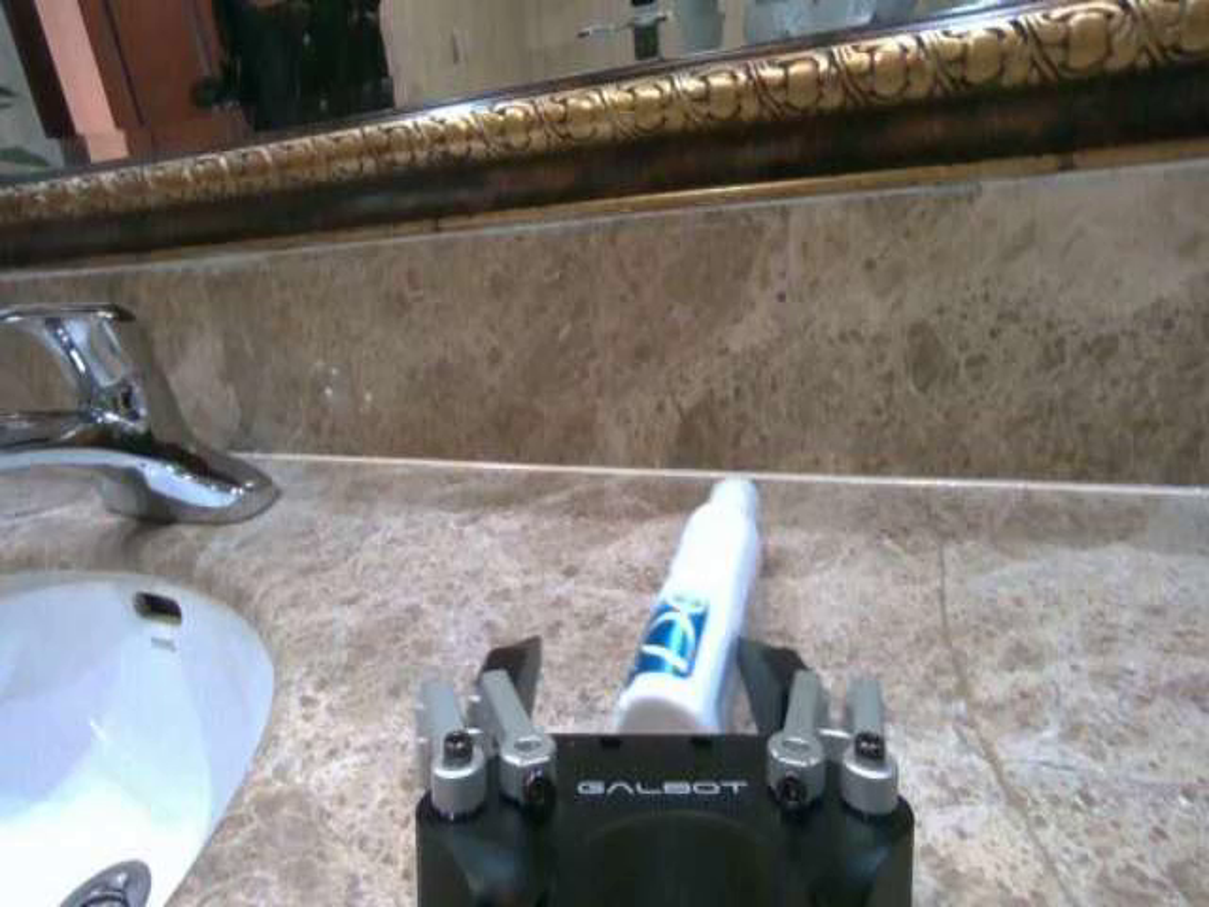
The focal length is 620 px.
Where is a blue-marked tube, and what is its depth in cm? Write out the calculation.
Location: (696, 611)
Opposite edges: (655, 598), (746, 616)
Size in the image = √((746 − 655)² + (616 − 598)²) = 93 px
Physical size ≈ 3.6 cm
Depth = focal length × physical size / size in the image = 620 × 3.6 / 93 = 24.0 cm
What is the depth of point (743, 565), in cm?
26.0
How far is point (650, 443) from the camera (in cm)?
39.7
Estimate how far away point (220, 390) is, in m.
0.501
